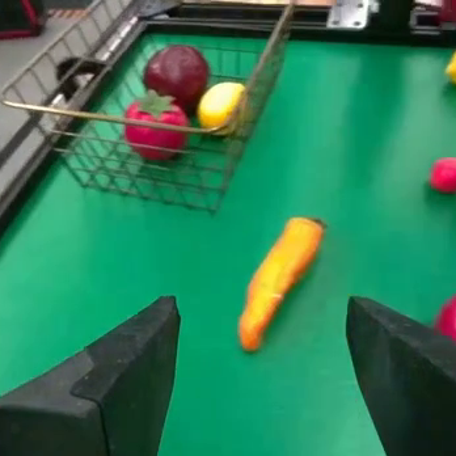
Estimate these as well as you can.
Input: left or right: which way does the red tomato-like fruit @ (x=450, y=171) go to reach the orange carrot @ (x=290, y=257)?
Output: Left
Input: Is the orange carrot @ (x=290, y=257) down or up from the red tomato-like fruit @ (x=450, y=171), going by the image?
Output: Down
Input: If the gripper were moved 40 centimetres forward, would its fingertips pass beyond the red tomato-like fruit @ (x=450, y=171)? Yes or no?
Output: Yes
